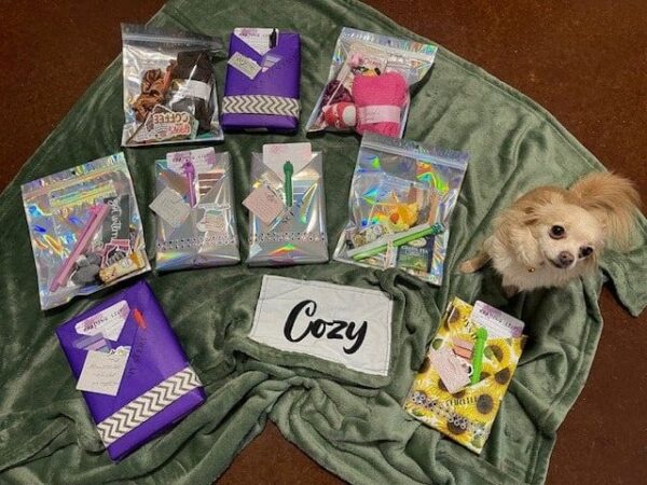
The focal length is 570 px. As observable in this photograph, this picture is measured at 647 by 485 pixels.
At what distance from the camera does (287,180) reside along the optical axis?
133cm

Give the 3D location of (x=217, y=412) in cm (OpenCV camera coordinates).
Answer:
(-22, 36, 118)

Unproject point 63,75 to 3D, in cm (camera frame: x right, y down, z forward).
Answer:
(-71, -45, 153)

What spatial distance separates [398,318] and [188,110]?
0.71 meters

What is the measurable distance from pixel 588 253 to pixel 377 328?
47cm

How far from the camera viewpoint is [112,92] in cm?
146

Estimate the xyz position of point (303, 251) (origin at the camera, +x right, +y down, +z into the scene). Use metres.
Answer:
(-0.05, 0.02, 1.28)

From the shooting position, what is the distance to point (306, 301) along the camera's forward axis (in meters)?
1.27

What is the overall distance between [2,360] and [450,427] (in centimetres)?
99

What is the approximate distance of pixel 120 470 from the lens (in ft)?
3.82

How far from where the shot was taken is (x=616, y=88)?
150 centimetres

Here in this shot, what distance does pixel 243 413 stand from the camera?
47.1 inches

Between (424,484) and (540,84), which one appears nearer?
(424,484)

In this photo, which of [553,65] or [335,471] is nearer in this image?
[335,471]

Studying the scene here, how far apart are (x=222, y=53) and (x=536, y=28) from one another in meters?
0.86

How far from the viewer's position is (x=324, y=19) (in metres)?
1.51

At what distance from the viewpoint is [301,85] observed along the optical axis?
145 cm

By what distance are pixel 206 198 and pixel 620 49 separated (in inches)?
46.8

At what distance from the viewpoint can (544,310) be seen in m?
1.25

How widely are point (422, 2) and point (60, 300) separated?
1214 millimetres

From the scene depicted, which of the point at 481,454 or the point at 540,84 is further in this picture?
the point at 540,84
